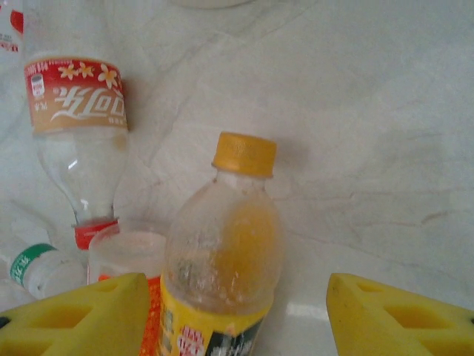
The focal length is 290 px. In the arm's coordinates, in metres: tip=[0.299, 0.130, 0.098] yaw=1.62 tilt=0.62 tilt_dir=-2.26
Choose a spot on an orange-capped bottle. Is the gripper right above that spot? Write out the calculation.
Orange-capped bottle: at (222, 259)
Going straight down, the gripper lands at: (307, 231)
Error right in the picture ≈ -0.025 m
Error up in the picture ≈ -0.004 m
Picture right, in the arm's axes = (cos(yaw), sin(yaw)) = (cos(1.62), sin(1.62)) = (-0.049, 0.999)
Picture up, in the arm's axes = (-sin(yaw), cos(yaw)) = (-0.999, -0.049)
Move = error right × picture right + error up × picture up = -0.025 × (-0.049, 0.999) + (-0.004) × (-0.999, -0.049) = (0.005, -0.025) m
Goal = tip + move = (0.299, 0.130) + (0.005, -0.025) = (0.304, 0.105) m
Distance to move = √(0.005² + (-0.025)²) = 0.025 m
Lined up (within 0.02 m)? 0.025 ≥ 0.02, so no
